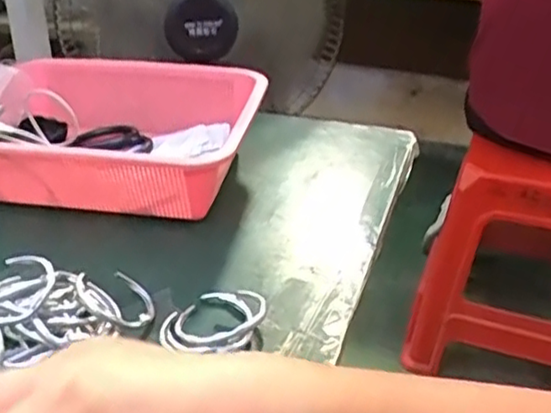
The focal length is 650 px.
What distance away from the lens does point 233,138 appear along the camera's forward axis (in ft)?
1.906

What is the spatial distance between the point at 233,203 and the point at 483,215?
754 millimetres

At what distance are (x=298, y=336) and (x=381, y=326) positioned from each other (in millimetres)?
1148

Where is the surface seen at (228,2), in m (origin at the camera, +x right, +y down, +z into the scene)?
(-0.058, -0.255, 0.815)

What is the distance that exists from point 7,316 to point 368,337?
1179 mm

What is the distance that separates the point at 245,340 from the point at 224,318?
0.034 m

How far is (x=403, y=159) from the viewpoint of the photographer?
2.261 feet

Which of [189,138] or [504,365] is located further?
[504,365]

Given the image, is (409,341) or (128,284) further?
(409,341)

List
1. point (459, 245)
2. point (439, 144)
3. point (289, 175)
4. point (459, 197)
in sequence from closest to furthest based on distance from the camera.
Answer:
point (289, 175)
point (459, 197)
point (459, 245)
point (439, 144)

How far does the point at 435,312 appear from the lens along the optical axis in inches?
54.44

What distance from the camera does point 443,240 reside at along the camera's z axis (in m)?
1.366

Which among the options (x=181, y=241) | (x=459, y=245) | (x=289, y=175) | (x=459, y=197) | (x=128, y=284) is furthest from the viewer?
(x=459, y=245)

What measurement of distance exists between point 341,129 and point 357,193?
0.132 meters

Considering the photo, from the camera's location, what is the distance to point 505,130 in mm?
1130

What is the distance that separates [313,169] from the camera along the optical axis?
671mm

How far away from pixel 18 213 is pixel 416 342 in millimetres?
1053

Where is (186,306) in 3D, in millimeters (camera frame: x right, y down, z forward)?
(-67, 76, 495)

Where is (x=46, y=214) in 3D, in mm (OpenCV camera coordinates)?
(-208, 7, 585)

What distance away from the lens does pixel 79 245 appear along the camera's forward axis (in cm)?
54.9

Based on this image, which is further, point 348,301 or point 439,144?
point 439,144

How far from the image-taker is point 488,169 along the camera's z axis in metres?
1.285

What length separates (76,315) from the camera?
44.2 centimetres
